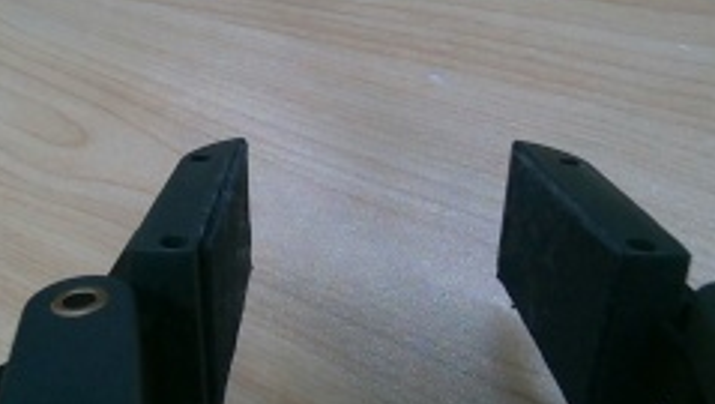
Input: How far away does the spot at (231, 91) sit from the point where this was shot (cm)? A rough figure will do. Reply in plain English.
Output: Roughly 16 cm from the viewpoint.
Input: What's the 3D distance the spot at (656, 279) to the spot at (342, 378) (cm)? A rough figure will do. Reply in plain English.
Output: About 6 cm.
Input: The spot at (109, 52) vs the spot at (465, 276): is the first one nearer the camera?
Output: No
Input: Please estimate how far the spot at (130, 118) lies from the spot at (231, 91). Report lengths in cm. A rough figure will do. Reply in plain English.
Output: Around 3 cm, point to point.
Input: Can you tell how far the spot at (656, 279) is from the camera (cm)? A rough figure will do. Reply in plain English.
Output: That's 7 cm.
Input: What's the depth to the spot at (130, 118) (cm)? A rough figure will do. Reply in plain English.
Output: 16 cm.
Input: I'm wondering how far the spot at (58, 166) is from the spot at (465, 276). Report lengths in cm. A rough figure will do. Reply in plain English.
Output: I get 10 cm.
